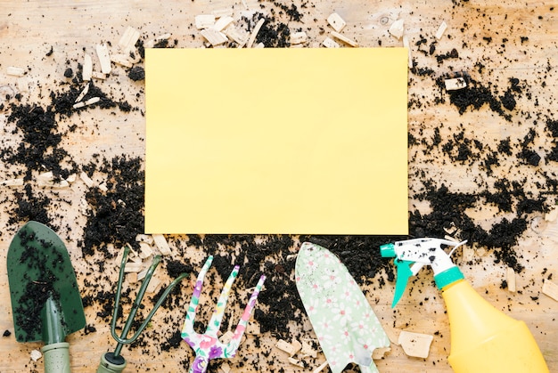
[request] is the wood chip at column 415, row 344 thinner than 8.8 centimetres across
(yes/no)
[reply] Yes
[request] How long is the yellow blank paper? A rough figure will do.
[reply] 29 centimetres
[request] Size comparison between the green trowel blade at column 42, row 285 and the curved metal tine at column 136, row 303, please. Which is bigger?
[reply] The green trowel blade
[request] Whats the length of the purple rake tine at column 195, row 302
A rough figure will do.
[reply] 10 centimetres
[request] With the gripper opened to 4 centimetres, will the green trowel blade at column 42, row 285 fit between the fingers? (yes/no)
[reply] No
